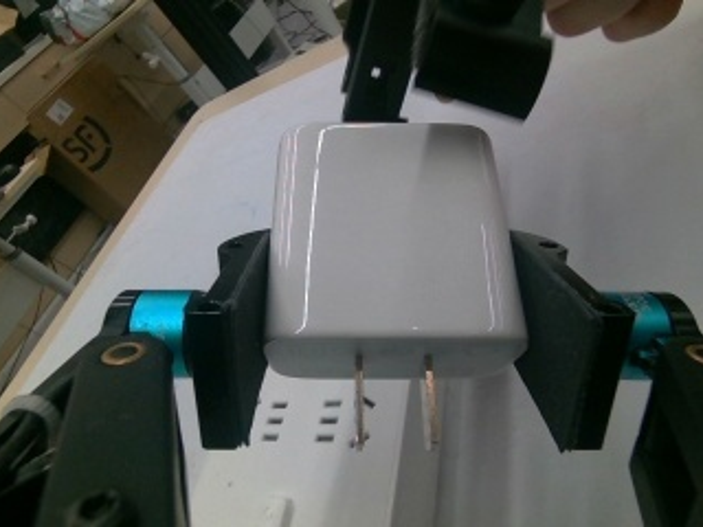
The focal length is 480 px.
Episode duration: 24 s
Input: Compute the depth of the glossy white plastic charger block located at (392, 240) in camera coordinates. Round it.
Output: approximately 9 centimeters
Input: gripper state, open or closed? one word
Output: Closed
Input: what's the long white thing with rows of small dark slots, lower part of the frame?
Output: A power strip
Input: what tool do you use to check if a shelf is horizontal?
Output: A spirit level
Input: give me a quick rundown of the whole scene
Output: A two-jaw gripper is holding a glossy white charger with its metal prongs pointing down, above a white power strip on a white table. Part of a hand shows at the top right. A cardboard box and some cluttered furniture are in the background at the left.
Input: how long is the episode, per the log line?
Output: The episode is 24 s long.
